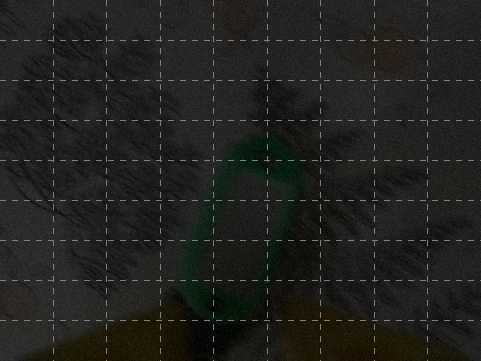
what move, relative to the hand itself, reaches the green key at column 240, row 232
Reaching the green key at column 240, row 232 means the fingers travel 0.001m to the right, 0.014m up and 0.016m forward.
